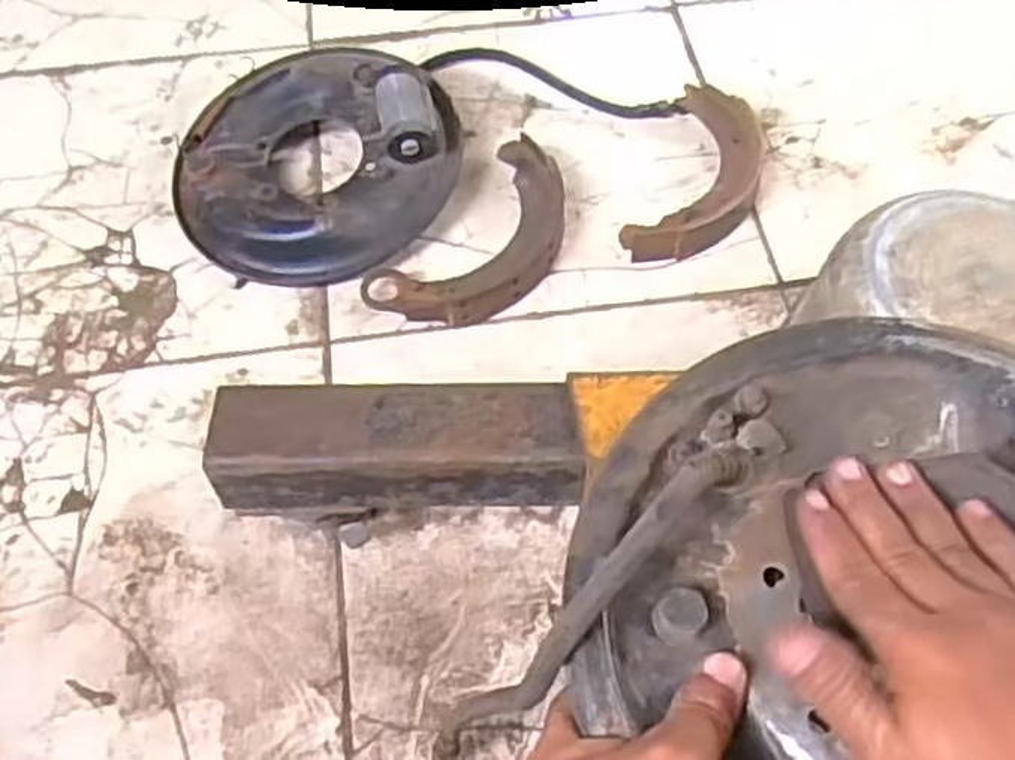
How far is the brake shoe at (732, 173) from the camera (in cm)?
92.4
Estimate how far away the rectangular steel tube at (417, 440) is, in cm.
63.7
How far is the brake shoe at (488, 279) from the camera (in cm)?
89.3
